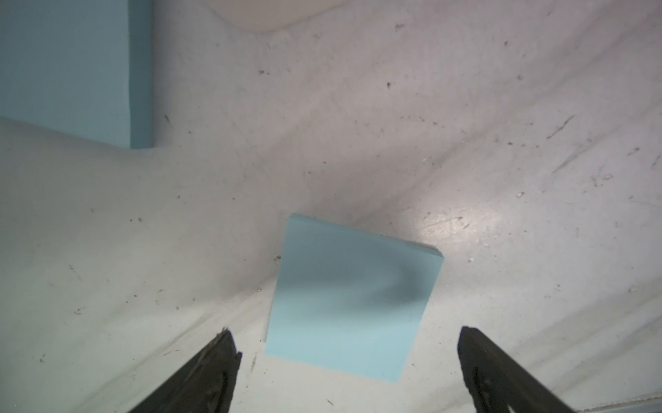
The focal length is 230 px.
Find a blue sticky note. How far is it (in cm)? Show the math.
Position in the image: (355, 283)
Edge pixels: (276, 283), (420, 318)
Span in the image = √((420 - 276)² + (318 - 283)²) = 148 px
Actual span ≈ 7.7 cm
Depth = focal length · actual span / span in the image = 230 · 7.7 / 148 = 12.0 cm
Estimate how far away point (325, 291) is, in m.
0.119
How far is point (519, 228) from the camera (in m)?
0.109
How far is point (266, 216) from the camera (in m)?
0.107
